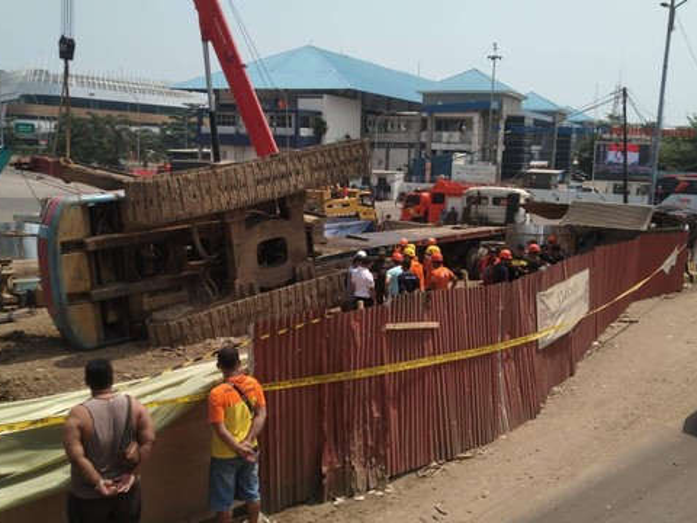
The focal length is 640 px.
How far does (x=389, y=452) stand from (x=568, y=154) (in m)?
74.9

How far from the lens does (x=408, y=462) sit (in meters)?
6.08

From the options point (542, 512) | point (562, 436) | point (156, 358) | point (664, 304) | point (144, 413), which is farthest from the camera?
point (664, 304)

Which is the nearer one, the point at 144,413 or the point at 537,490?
the point at 144,413

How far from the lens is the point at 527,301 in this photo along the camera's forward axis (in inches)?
303

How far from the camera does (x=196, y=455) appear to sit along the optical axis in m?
4.86

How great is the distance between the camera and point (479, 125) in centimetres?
6838

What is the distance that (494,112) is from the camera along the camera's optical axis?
6956 cm

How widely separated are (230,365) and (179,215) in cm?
498

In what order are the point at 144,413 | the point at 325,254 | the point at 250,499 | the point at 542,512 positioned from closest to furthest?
the point at 144,413 < the point at 250,499 < the point at 542,512 < the point at 325,254

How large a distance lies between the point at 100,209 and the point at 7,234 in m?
7.44

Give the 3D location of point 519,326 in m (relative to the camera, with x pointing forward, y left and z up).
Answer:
(7.48, -2.00, -0.76)

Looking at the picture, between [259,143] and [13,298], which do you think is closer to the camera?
[13,298]

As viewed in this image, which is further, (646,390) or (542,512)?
(646,390)

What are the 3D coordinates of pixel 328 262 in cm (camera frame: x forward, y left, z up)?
(1155, 35, -1)

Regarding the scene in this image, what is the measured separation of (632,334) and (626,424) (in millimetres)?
4565

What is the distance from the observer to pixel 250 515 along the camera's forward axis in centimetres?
466

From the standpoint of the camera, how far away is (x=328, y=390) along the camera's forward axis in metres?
5.45

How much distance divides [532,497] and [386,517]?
1400 millimetres

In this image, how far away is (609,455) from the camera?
6658mm

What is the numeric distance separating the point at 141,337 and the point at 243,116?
28.3 feet

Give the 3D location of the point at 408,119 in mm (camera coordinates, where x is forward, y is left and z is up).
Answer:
(78461, -7374, 17298)

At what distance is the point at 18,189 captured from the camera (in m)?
57.4
